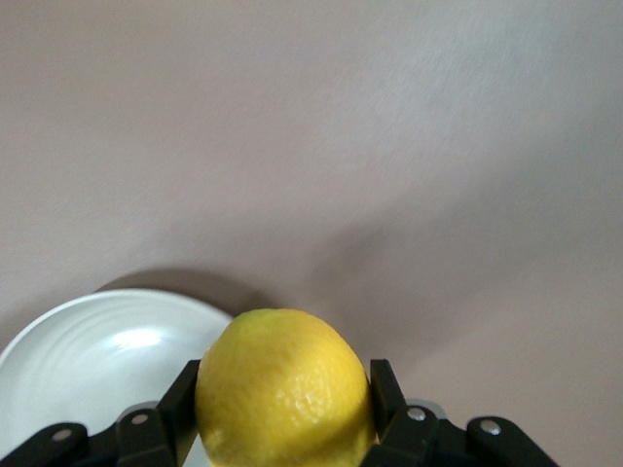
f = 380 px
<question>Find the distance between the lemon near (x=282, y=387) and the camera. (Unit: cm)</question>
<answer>About 11.8 centimetres</answer>
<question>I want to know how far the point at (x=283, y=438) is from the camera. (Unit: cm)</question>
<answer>About 11.2 centimetres</answer>
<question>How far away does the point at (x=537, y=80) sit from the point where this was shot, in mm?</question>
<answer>About 204 millimetres</answer>
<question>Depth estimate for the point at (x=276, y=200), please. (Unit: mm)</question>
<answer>About 221 millimetres</answer>
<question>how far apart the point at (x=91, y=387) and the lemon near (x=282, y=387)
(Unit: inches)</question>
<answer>About 7.0 inches</answer>
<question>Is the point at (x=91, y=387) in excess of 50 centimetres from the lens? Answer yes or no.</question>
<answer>No</answer>
